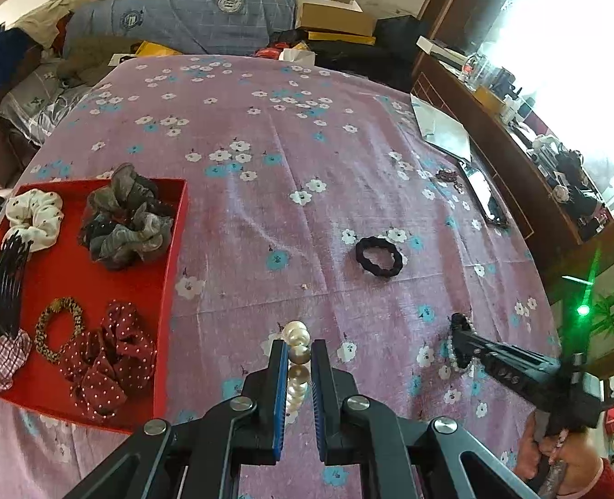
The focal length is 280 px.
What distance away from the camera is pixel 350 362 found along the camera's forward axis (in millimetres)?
238

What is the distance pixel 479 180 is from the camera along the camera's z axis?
0.50m

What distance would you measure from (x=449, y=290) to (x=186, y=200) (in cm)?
32.6

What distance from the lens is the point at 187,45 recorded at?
3.631 ft

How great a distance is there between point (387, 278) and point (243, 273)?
0.510 ft

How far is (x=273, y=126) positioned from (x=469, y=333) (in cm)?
38.6

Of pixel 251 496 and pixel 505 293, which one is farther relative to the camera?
pixel 505 293

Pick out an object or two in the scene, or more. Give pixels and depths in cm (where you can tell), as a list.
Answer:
- red tray (171, 262): 21.9 cm
- pearl bracelet (297, 358)
- plain black hair tie (379, 256)
- black comb (4, 285)

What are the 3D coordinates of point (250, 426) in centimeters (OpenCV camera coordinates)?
(-1.6, 5.0, 6.7)

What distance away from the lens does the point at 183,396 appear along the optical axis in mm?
184

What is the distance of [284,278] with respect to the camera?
0.27 metres

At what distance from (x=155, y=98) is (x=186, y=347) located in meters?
0.42

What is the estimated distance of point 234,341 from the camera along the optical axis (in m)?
0.22

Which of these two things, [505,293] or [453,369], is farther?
[505,293]

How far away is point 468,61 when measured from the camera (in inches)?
28.61

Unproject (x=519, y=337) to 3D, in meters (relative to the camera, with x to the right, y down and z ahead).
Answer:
(0.320, 0.121, 0.315)

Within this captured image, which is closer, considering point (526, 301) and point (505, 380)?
point (505, 380)

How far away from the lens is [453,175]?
0.47m
